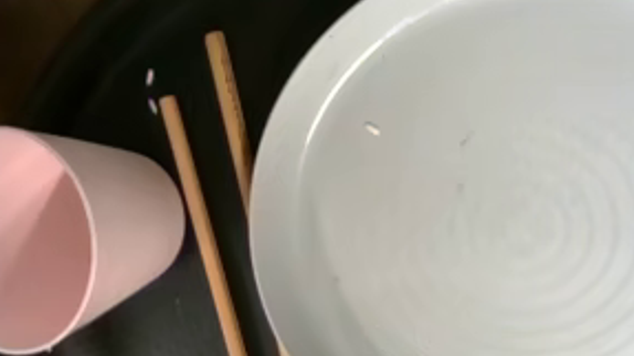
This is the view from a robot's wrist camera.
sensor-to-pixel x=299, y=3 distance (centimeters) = 28.0
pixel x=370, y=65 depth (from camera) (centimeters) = 27.2
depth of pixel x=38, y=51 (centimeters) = 32.2
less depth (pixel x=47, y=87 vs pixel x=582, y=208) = pixel x=582, y=208
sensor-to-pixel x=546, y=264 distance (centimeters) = 25.8
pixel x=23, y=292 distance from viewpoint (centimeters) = 24.6
